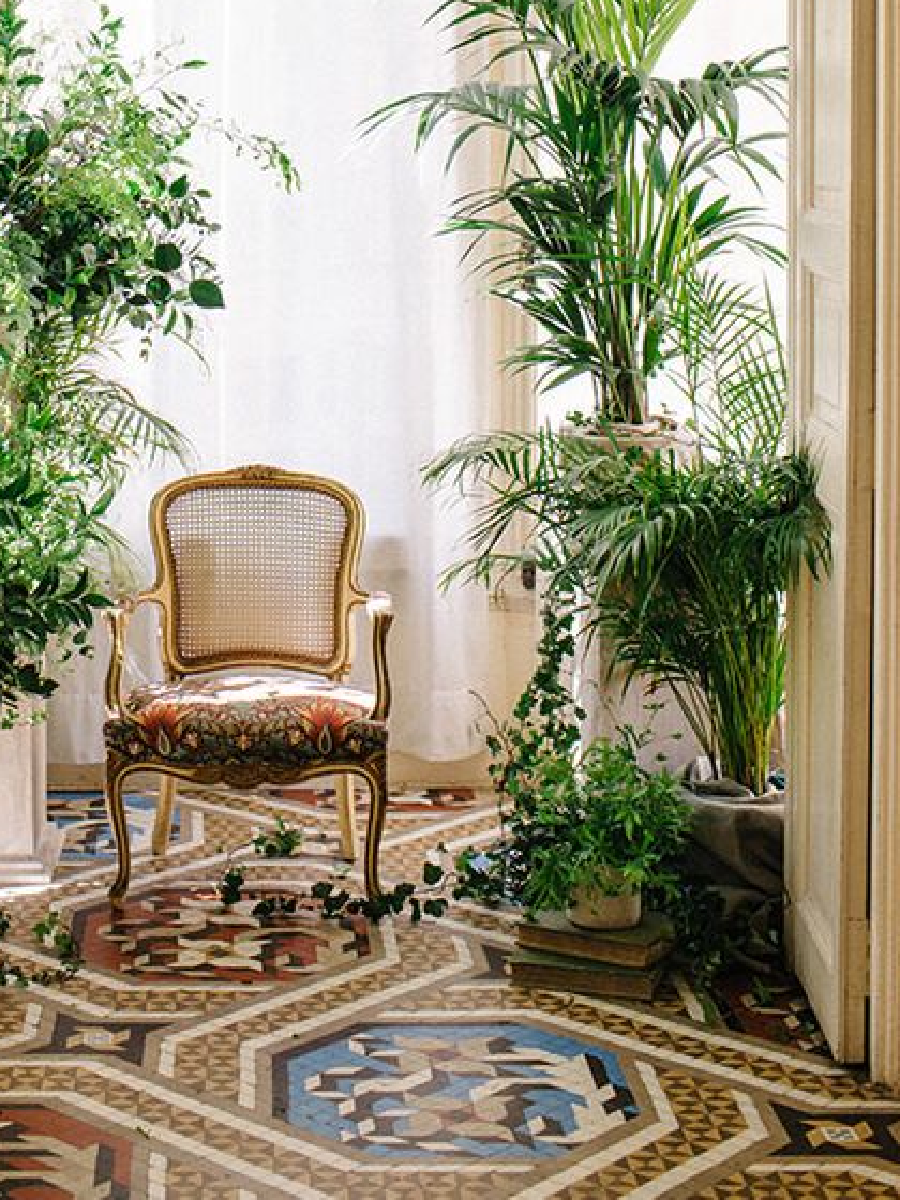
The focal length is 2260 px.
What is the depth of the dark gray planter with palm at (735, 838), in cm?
460.2
